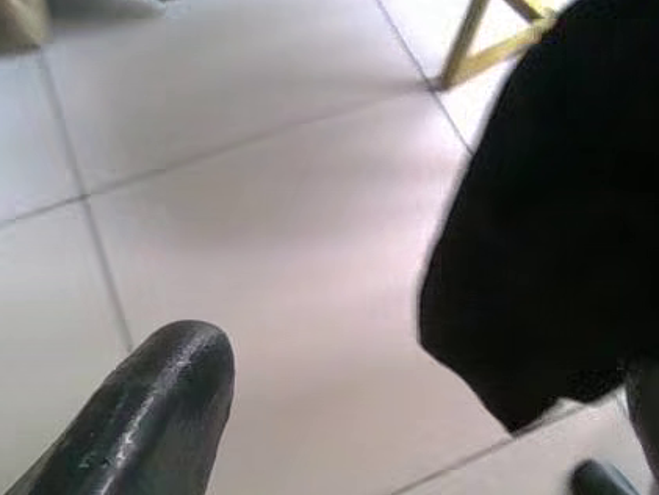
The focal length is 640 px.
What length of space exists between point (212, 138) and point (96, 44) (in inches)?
10.28

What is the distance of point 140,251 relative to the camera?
0.903 m

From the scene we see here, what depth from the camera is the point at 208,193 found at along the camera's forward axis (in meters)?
0.938

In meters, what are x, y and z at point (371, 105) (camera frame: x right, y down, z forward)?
(0.067, -0.219, 1.007)

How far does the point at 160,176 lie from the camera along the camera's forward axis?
0.950 m

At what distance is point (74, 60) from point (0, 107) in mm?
132

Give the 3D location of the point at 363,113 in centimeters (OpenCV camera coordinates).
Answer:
(5.4, -20.5, 100.0)

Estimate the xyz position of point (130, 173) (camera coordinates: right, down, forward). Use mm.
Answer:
(-291, -105, 952)

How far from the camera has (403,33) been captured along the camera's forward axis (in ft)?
3.525

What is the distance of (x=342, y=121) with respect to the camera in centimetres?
99.1

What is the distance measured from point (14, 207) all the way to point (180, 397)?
959 millimetres

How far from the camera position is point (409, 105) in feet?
3.319

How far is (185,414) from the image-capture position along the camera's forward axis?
7.8 cm

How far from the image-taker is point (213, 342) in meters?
0.094

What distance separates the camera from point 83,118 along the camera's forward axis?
0.991 meters

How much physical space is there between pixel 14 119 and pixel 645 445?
1057mm
